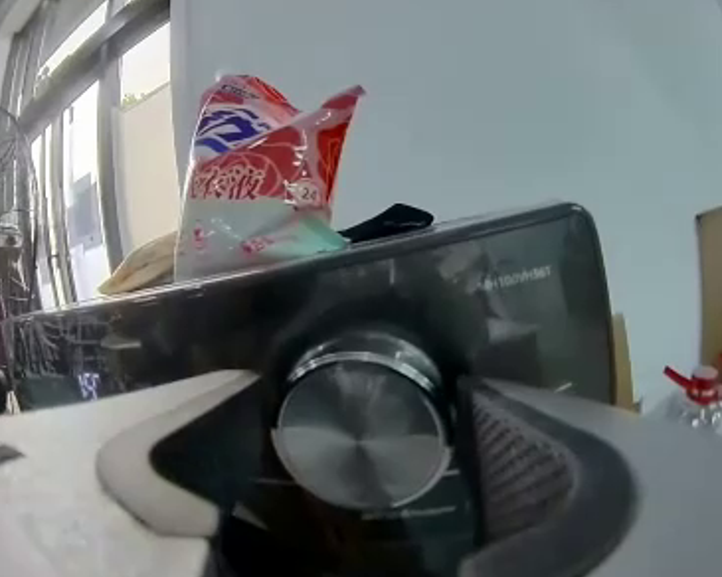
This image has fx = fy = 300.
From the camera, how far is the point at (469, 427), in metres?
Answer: The depth is 0.085 metres.
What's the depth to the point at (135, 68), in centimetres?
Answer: Maybe 130.2 centimetres.
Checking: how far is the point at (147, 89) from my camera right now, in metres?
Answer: Approximately 1.304 metres.
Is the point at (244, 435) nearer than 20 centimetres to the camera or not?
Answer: yep
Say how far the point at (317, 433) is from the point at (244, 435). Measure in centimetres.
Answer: Best guess: 2.3 centimetres.
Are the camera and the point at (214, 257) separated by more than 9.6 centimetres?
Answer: yep
